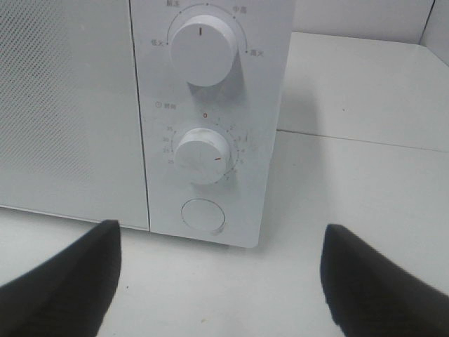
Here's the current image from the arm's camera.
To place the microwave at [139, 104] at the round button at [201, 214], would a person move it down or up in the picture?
down
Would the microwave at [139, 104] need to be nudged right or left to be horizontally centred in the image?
right
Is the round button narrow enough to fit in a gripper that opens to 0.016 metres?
no
